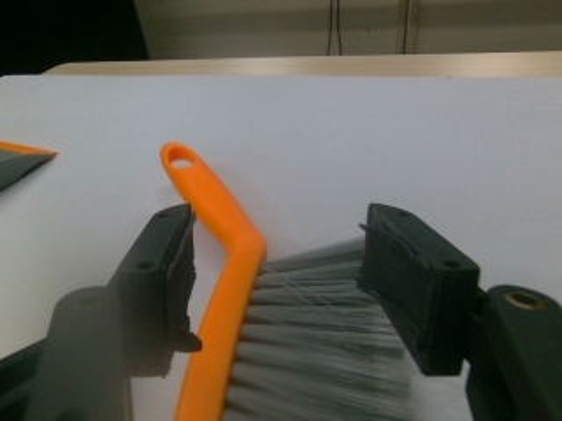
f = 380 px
Input: Pixel [108, 265] — depth (cm)? A rough figure will do. Leave out the unit.
Output: 21
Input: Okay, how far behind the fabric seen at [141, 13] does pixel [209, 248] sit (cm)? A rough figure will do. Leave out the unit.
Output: Not found
Input: Range to pixel [487, 334] (cm)? A rough figure will do. Leave out the unit.
Output: 7
